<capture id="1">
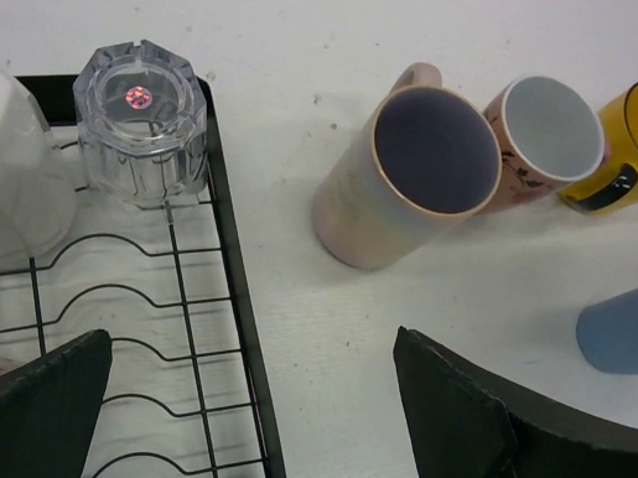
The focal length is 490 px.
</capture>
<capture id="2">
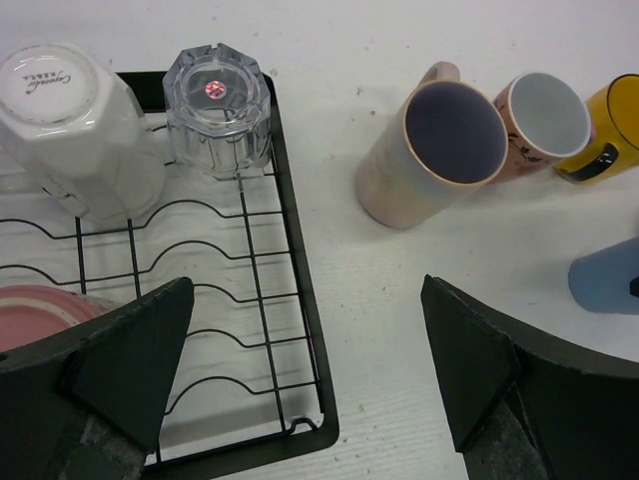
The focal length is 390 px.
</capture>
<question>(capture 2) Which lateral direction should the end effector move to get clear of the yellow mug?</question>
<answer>Left</answer>
